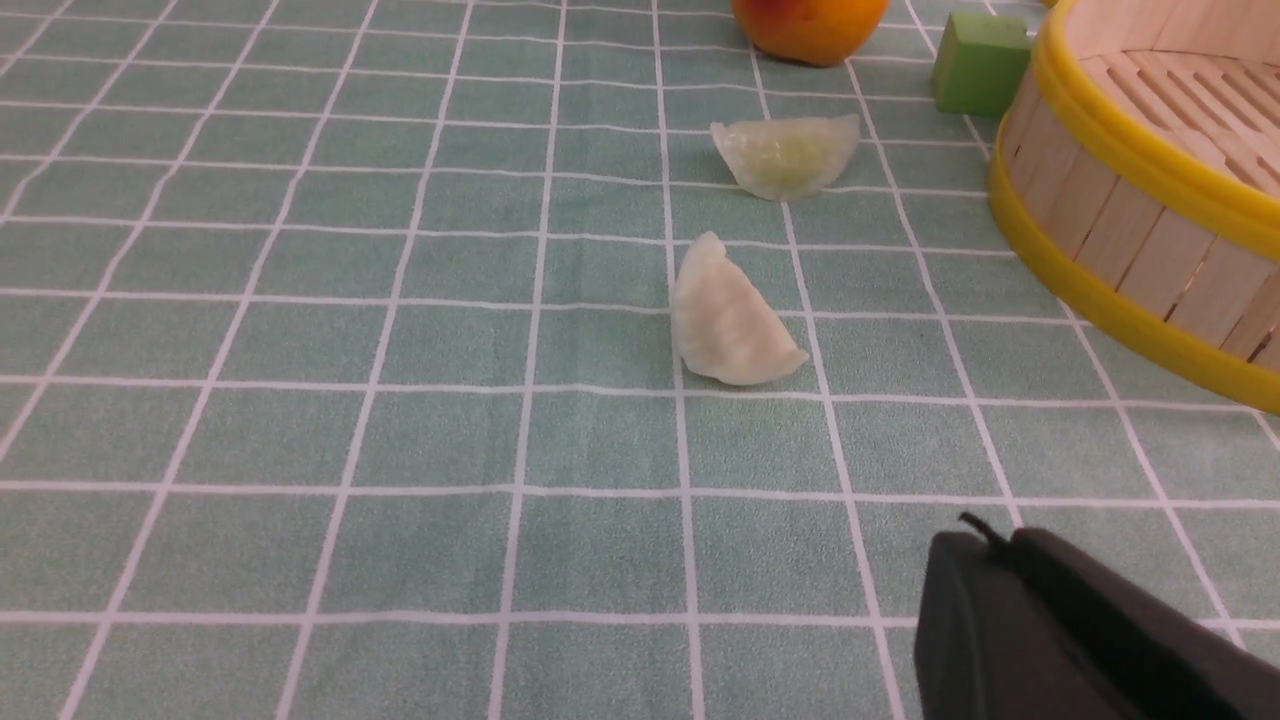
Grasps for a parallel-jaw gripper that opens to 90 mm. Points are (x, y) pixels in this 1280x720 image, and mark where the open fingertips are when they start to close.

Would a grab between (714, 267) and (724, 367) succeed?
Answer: No

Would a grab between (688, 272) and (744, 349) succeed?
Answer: No

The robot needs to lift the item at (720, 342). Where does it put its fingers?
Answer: [[661, 326], [766, 292]]

